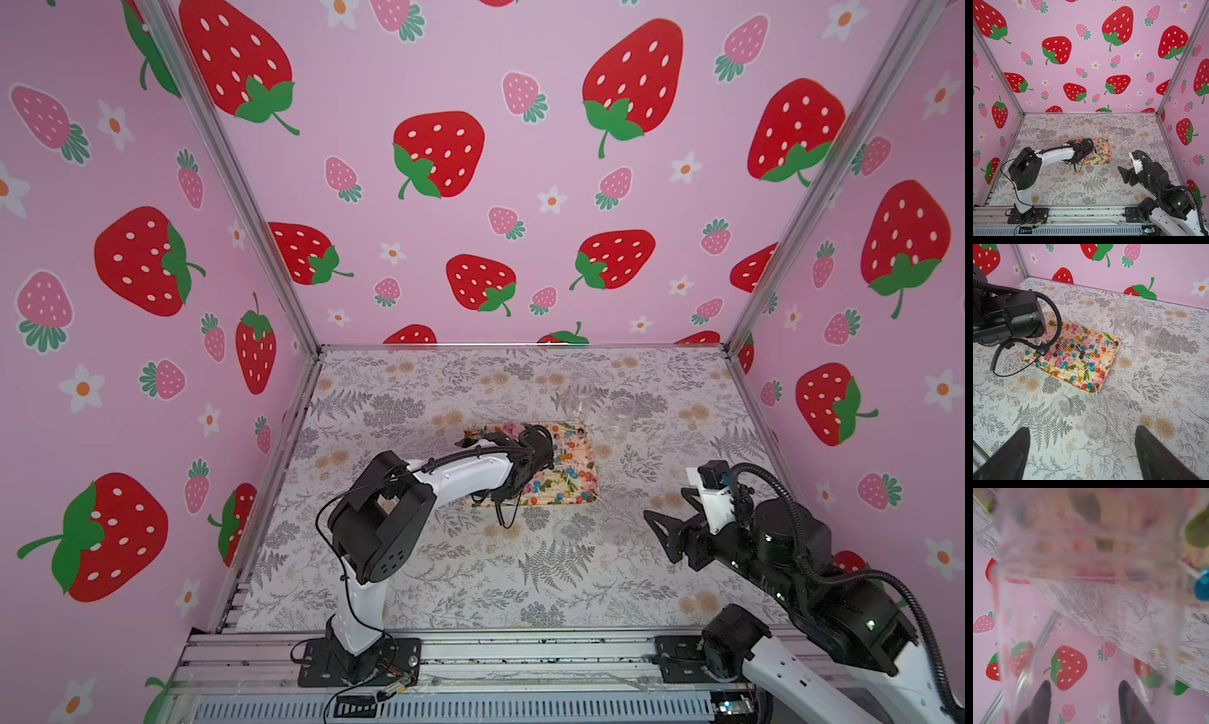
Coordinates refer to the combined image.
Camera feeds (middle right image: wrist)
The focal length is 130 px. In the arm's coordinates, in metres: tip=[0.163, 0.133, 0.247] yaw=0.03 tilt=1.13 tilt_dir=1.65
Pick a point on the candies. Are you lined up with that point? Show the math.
Candies: pixel (1081, 357)
Spot straight below the gripper: (1092, 459)
Gap right in the picture ≈ -0.024 m
Gap up in the picture ≈ 0.248 m
Picture right, in the arm's axes = (cos(yaw), sin(yaw)) = (cos(0.03), sin(0.03)) = (1.000, 0.030)
Picture up, in the arm's axes = (-sin(yaw), cos(yaw)) = (-0.030, 1.000)
Move = gap right × picture right + gap up × picture up = -0.024 × (1.000, 0.030) + 0.248 × (-0.030, 1.000) = (-0.031, 0.247) m
Goal = tip + move = (0.163, 0.133) + (-0.031, 0.247) = (0.132, 0.380) m
Length of the move = √((-0.031)² + 0.247²) = 0.249 m
Lined up (within 0.02 m)? 0.249 ≥ 0.02, so no
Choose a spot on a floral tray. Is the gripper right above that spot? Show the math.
Floral tray: pixel (1117, 341)
Spot straight below the gripper: (1092, 459)
Gap right in the picture ≈ 0.095 m
Gap up in the picture ≈ 0.299 m
Picture right, in the arm's axes = (cos(yaw), sin(yaw)) = (cos(0.03), sin(0.03)) = (1.000, 0.030)
Picture up, in the arm's axes = (-sin(yaw), cos(yaw)) = (-0.030, 1.000)
Move = gap right × picture right + gap up × picture up = 0.095 × (1.000, 0.030) + 0.299 × (-0.030, 1.000) = (0.086, 0.302) m
Goal = tip + move = (0.163, 0.133) + (0.086, 0.302) = (0.249, 0.435) m
Length of the move = √(0.086² + 0.302²) = 0.314 m
Lined up (within 0.02 m)? 0.314 ≥ 0.02, so no
